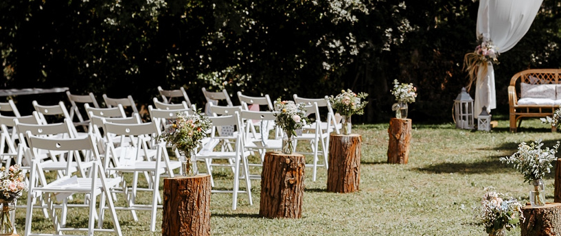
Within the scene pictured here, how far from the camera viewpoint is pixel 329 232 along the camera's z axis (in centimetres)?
704

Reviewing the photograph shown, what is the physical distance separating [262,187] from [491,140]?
652 cm

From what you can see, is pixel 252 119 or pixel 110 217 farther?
pixel 252 119

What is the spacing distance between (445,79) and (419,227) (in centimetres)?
1114

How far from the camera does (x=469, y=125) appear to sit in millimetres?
15376

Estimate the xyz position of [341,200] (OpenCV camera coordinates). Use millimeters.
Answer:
(559, 753, 8671)

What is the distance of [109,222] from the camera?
773 cm

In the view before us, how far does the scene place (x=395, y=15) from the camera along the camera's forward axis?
17784mm

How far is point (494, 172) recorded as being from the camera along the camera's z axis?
10.4m

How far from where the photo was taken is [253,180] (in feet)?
33.8

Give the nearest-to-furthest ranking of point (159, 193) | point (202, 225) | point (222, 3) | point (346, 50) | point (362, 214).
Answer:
point (202, 225)
point (362, 214)
point (159, 193)
point (222, 3)
point (346, 50)

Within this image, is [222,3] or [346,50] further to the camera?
[346,50]

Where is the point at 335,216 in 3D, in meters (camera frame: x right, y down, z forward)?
(0.45, 0.81, 7.80)

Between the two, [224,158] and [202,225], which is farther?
[224,158]

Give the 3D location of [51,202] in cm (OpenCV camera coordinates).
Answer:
(-158, 59, 681)

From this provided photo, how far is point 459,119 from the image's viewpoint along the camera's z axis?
15.5 meters

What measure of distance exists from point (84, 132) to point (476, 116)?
6.42 meters

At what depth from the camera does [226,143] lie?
9.60 m

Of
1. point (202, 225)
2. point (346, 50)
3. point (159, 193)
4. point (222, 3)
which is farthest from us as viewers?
point (346, 50)

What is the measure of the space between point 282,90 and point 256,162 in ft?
19.7

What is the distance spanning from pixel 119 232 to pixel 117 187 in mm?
579

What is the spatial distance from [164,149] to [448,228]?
219 cm

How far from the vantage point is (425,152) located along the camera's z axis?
1239 cm
